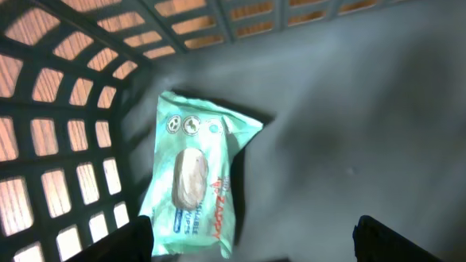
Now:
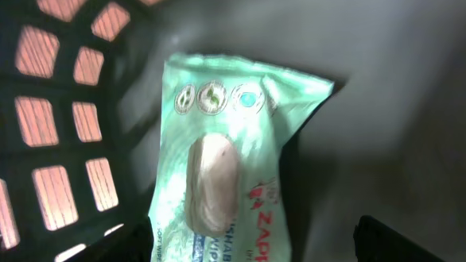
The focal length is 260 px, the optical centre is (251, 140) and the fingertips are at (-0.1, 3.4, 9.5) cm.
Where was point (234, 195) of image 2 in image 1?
[202, 185]
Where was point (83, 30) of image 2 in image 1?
[107, 76]
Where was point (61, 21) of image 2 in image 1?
[96, 72]
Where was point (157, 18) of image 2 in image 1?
[154, 66]
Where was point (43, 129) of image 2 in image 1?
[77, 140]
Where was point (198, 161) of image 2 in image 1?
[180, 164]
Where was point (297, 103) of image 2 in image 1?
[242, 132]
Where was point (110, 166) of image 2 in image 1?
[116, 163]
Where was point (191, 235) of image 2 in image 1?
[174, 209]
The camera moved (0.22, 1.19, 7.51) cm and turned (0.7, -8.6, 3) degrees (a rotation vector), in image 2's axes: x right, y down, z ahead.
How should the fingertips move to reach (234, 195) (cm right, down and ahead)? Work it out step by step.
Same point in image 1: (202, 185)
Lens distortion: small
With the camera's turn undone = (202, 185) rotated by (-0.7, 8.6, -3) degrees = (244, 189)
Shift in x = 244 − 234 = 10 px
Pixels from centre = 244 − 251 = -7 px
Depth = (focal length × move right − pixels from centre × move ahead) ÷ shift = (260 × 0.22 − (-7) × 7.51) ÷ 10 = (57.2 − (-52.57)) ÷ 10 = 109.77 ÷ 10 = 11.0 cm
Right of the camera = (x − centre x) × depth ÷ focal length = (234 − 251) × 11.0 ÷ 260 = -0.7 cm
Down from the camera = (y − centre y) × depth ÷ focal length = (195 − 140) × 11.0 ÷ 260 = 2.3 cm
Offset = (right, down, depth) − fingertips = (-0.7, 2.3, 11.0) − (-0.1, 3.4, 9.5) = (-0.6, -1.1, 1.5) cm
Between the fingers? no
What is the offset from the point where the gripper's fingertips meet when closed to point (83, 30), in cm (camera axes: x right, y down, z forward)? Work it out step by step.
Same point in image 1: (107, 76)
Lens distortion: small
With the camera's turn undone = (107, 76) rotated by (-0.7, 8.6, -3) degrees = (152, 90)
Shift in x = 152 − 83 = 69 px
Pixels from centre = 152 − 251 = -99 px
Depth = (focal length × move right − pixels from centre × move ahead) ÷ shift = (260 × 0.22 − (-99) × 7.51) ÷ 69 = (57.2 − (-743.49)) ÷ 69 = 800.69 ÷ 69 = 11.6 cm
Right of the camera = (x − centre x) × depth ÷ focal length = (83 − 251) × 11.6 ÷ 260 = -7.5 cm
Down from the camera = (y − centre y) × depth ÷ focal length = (30 − 140) × 11.6 ÷ 260 = -4.9 cm
Offset = (right, down, depth) − fingertips = (-7.5, -4.9, 11.6) − (-0.1, 3.4, 9.5) = (-7.4, -8.3, 2.1) cm
Between the fingers? no
